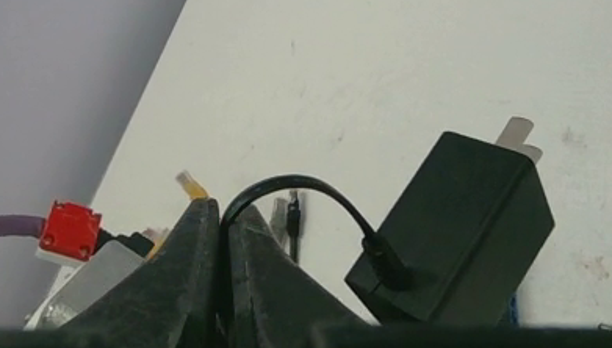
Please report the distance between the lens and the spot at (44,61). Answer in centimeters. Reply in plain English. The camera is separated from the spot at (44,61) by 74.0 cm.
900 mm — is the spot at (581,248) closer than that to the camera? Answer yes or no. Yes.
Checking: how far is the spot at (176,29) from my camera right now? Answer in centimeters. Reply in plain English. The spot at (176,29) lies at roughly 81.3 cm from the camera.
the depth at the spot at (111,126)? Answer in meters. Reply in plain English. The spot at (111,126) sits 0.830 m from the camera.
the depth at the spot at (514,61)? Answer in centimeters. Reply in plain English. The spot at (514,61) lies at roughly 56.6 cm from the camera.
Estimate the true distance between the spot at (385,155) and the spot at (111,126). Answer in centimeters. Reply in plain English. The segment joining the spot at (385,155) and the spot at (111,126) has a length of 39.4 cm.
